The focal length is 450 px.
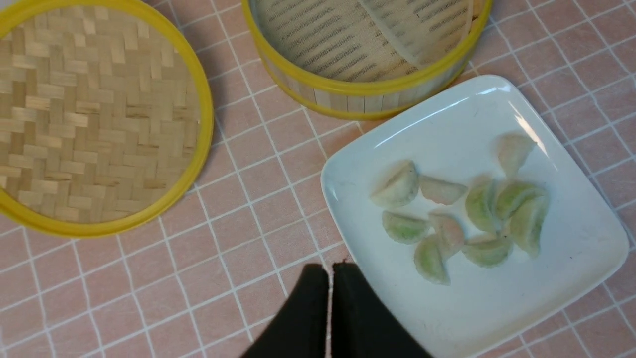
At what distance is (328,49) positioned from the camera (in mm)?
489

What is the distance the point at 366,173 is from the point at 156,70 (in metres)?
0.253

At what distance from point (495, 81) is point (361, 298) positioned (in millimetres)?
434

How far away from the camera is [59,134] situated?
0.486m

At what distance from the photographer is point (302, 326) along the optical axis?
0.083 meters

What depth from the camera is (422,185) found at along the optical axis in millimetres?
457

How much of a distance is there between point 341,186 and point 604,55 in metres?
0.327

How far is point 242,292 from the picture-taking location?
0.454 m

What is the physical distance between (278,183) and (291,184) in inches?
0.57

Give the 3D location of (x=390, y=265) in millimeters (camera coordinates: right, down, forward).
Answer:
(70, 80, 445)

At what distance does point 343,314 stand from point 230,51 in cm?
48.9

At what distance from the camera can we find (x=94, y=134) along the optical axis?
1.611ft

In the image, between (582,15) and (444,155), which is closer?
(444,155)

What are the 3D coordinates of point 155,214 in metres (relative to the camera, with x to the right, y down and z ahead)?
(-0.174, 0.031, 0.476)

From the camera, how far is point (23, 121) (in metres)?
0.480

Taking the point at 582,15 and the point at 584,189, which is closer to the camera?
the point at 584,189

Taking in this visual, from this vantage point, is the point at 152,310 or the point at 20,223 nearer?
the point at 152,310

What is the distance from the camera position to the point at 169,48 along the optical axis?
485mm

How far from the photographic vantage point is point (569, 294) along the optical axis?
42.3 cm

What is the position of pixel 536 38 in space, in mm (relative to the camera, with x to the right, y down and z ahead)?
(244, -166, 509)

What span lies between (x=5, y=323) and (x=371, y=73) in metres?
0.462
